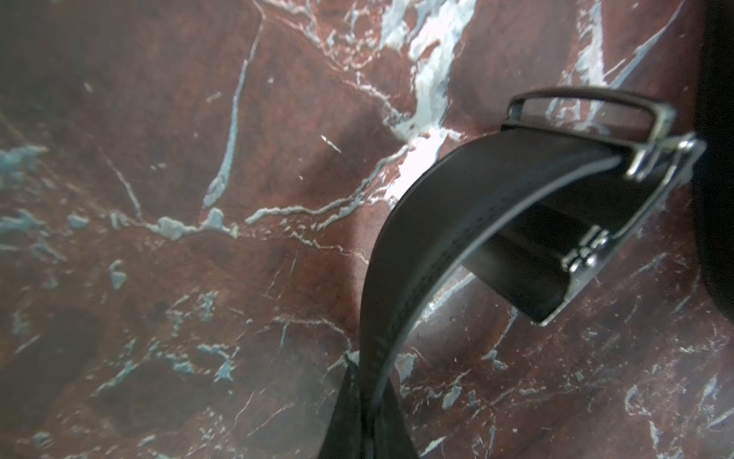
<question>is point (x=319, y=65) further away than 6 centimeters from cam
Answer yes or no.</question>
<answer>Yes.</answer>
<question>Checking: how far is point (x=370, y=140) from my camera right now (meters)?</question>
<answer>Its depth is about 0.094 meters.</answer>
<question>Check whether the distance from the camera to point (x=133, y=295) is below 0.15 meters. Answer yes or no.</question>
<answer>Yes.</answer>
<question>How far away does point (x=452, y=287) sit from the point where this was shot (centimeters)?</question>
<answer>About 11.3 centimeters.</answer>
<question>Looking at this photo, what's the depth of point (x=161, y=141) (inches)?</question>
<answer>3.2 inches, roughly.</answer>
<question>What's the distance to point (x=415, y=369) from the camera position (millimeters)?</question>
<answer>Roughly 119 millimeters.</answer>
